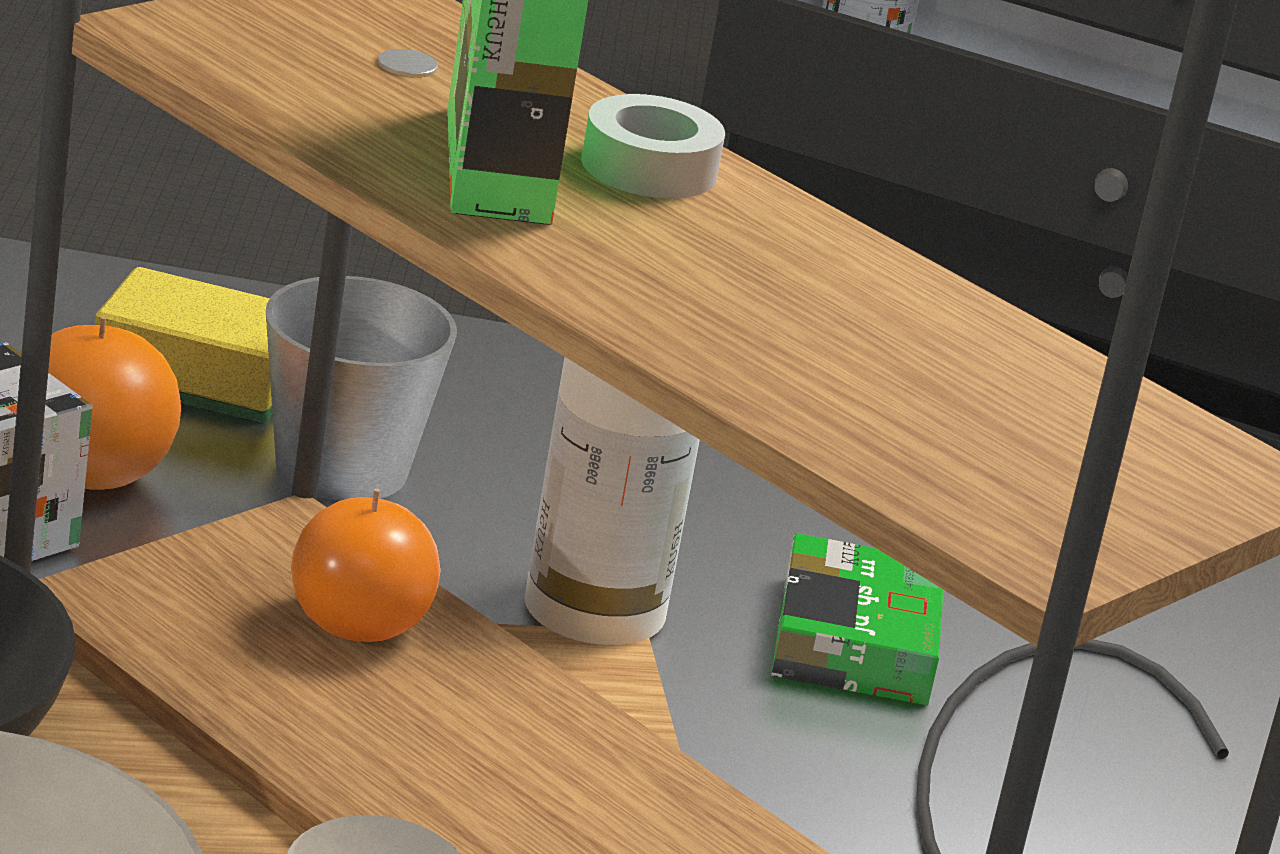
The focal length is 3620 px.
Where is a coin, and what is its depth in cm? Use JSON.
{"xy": [407, 63], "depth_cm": 143.3}
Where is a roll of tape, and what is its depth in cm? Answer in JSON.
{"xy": [652, 146], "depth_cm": 135.7}
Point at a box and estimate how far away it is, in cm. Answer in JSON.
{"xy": [857, 622], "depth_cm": 161.0}
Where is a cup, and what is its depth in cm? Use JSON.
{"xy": [360, 393], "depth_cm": 164.6}
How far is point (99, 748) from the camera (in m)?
1.474
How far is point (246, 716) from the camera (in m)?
1.488
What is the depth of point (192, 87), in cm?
138.5
